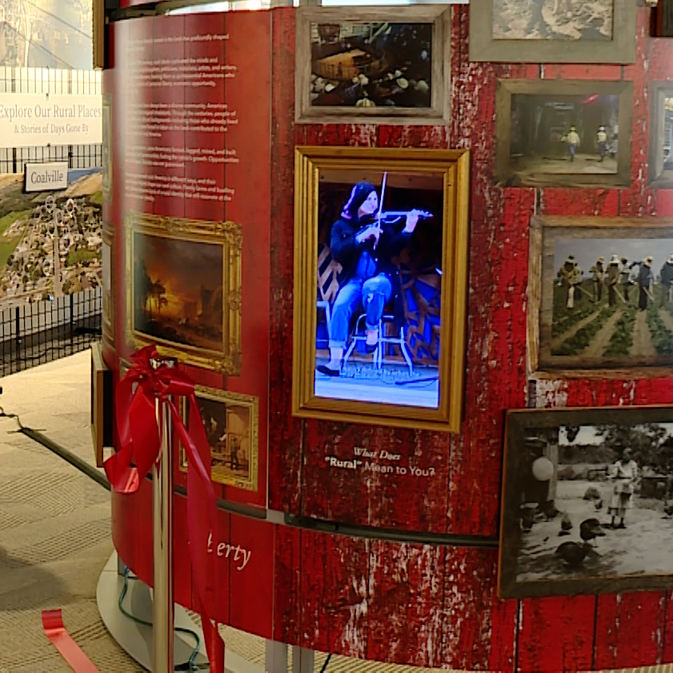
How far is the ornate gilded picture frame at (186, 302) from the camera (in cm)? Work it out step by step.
Endpoints: (187, 218), (187, 364)
True size ≈ 35.3 cm
Size in pixels = 364 − 218 = 146 px
Focal length ≈ 1150 px
Depth = focal length × true size / size in pixels = 1150 × 35.3 / 146 = 278.0 cm
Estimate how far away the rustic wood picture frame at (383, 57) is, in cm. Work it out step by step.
Endpoints: (295, 64), (449, 64)
True size ≈ 34.2 cm
Size in pixels = 449 − 295 = 154 px
Depth = focal length × true size / size in pixels = 1150 × 34.2 / 154 = 255.4 cm
